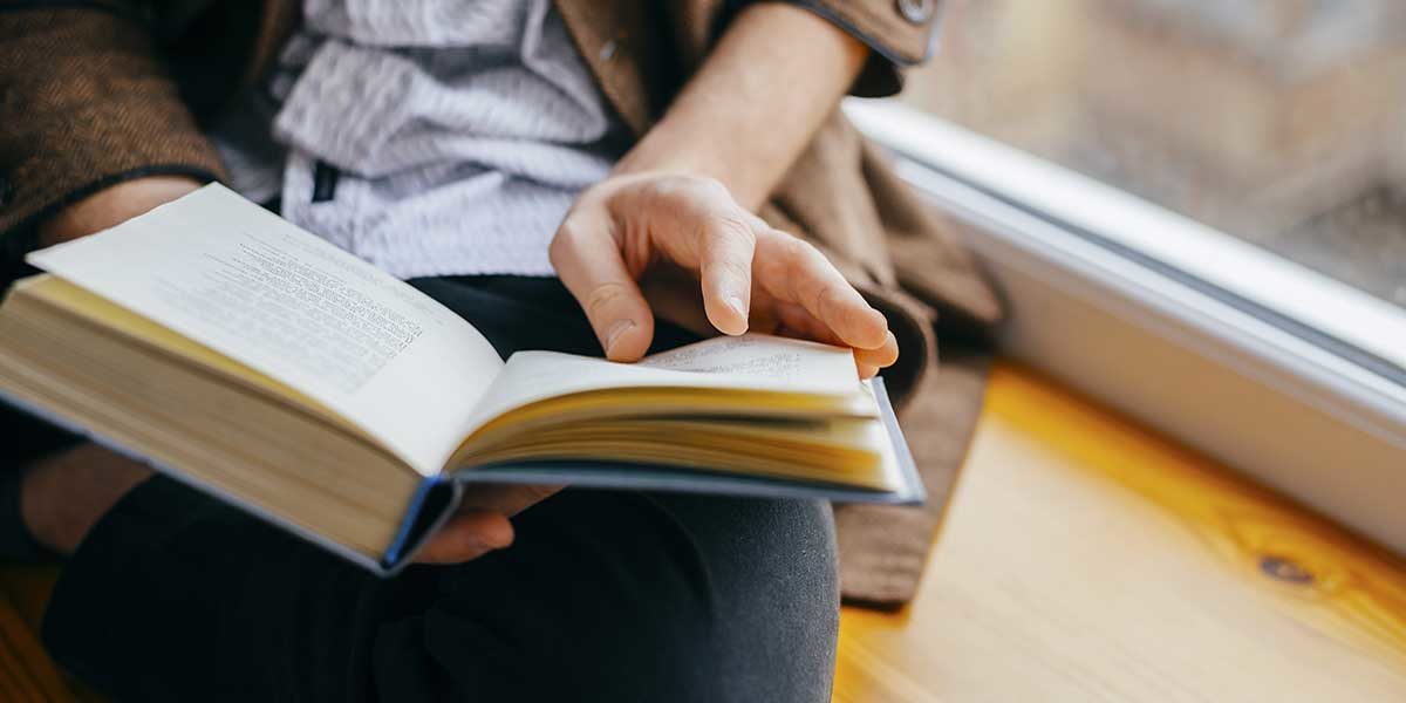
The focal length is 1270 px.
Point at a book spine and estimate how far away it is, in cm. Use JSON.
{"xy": [421, 520], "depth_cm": 39.9}
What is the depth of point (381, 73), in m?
0.548
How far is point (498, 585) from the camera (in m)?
0.453
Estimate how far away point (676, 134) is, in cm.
56.7
